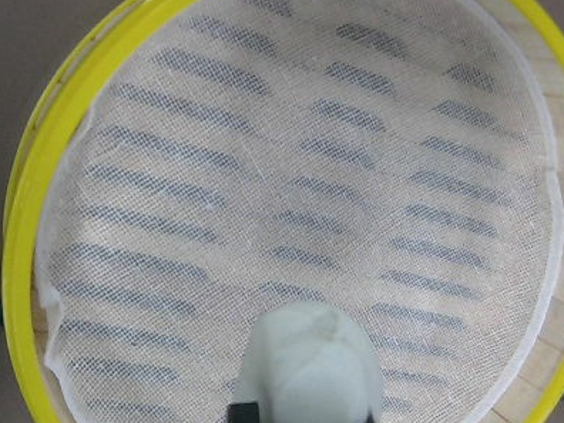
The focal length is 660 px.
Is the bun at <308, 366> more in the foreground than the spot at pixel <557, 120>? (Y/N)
Y
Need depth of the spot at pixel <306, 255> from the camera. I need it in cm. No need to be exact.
Around 25 cm
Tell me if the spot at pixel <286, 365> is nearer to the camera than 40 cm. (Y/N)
Y
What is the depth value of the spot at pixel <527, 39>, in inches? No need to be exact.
Around 9 in
